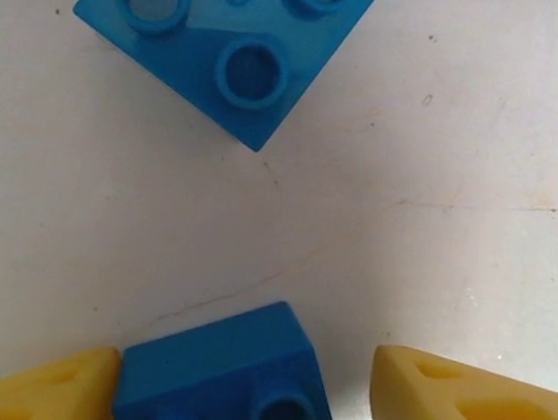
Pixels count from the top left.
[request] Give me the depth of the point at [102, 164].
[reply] From where the picture was taken, the point at [102, 164] is about 0.087 m away.
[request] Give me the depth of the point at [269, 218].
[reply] From where the picture was taken, the point at [269, 218] is about 0.094 m away.
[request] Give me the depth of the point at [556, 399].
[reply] From where the picture was taken, the point at [556, 399] is about 0.074 m away.
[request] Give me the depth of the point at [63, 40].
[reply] From where the picture was taken, the point at [63, 40] is about 0.082 m away.
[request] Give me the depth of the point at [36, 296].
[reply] From where the picture was taken, the point at [36, 296] is about 0.089 m away.
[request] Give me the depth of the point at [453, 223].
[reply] From where the picture was taken, the point at [453, 223] is about 0.102 m away.
